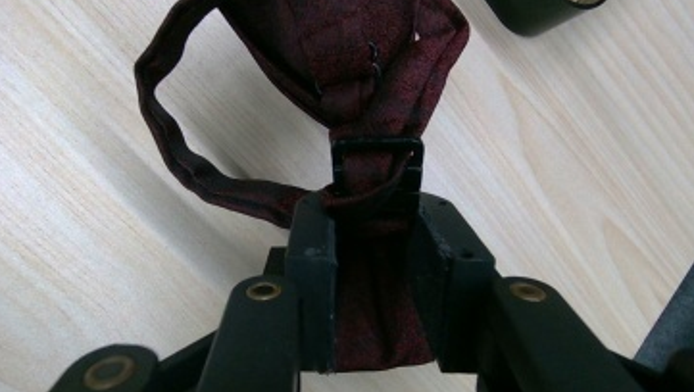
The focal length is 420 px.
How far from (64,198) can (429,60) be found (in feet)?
0.396

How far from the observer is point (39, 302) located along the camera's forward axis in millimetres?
128

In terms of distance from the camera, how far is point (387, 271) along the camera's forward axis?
0.332ft

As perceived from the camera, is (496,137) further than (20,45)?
Yes

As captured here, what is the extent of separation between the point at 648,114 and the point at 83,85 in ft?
0.840

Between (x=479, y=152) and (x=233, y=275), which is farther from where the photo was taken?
(x=479, y=152)

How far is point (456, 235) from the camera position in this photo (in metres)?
0.083

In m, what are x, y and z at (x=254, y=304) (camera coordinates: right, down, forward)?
(-0.015, 0.017, 0.066)

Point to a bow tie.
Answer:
[350,35]

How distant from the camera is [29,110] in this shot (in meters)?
0.130

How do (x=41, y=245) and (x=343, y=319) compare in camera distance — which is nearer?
(x=343, y=319)

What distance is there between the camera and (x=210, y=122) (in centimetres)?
14.8

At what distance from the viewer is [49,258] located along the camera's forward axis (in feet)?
0.424

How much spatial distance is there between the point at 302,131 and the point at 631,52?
178mm

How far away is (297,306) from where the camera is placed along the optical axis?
6.6 cm

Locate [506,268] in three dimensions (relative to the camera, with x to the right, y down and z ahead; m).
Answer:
(0.070, 0.032, 0.186)

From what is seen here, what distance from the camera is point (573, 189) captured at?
7.87 inches

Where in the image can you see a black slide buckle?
(375, 166)

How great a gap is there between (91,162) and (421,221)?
111 millimetres
